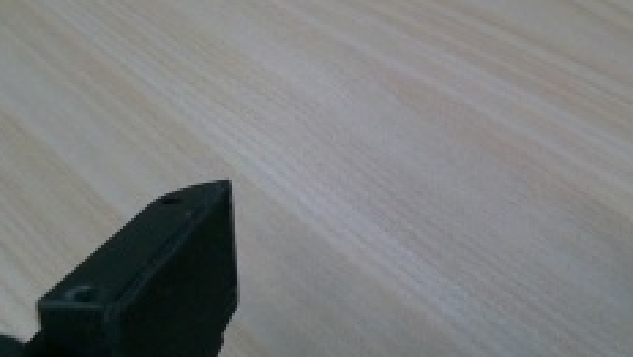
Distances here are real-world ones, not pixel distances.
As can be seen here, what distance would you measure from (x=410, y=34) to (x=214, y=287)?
0.385ft

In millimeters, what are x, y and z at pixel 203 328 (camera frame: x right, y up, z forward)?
(-16, -21, 88)

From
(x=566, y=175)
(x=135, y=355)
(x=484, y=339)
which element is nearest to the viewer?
(x=135, y=355)

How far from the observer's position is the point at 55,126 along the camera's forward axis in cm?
17.5

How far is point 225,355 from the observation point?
0.434 feet

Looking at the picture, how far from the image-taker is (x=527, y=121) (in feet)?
0.516

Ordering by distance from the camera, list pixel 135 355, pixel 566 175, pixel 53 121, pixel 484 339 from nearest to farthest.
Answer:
pixel 135 355
pixel 484 339
pixel 566 175
pixel 53 121

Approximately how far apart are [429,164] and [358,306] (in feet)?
0.140

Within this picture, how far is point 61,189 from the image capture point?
16.3cm

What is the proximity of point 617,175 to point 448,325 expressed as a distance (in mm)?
61

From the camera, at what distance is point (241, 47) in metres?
0.185

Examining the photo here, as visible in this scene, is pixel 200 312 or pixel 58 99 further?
pixel 58 99

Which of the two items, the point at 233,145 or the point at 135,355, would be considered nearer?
the point at 135,355

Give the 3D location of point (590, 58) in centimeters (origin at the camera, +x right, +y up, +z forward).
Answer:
(8.2, 3.6, 16.7)

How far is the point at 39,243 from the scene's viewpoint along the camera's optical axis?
15.4cm

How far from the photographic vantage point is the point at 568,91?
16.2 centimetres

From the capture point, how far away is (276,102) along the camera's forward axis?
0.171 meters

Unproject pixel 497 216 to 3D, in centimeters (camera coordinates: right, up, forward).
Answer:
(4.5, -0.9, 14.2)

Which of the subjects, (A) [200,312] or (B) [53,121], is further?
(B) [53,121]

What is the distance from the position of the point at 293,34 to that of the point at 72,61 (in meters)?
0.066

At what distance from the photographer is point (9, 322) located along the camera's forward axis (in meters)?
0.143

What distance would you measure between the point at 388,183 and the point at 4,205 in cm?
9.7

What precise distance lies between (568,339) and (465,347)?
23 millimetres
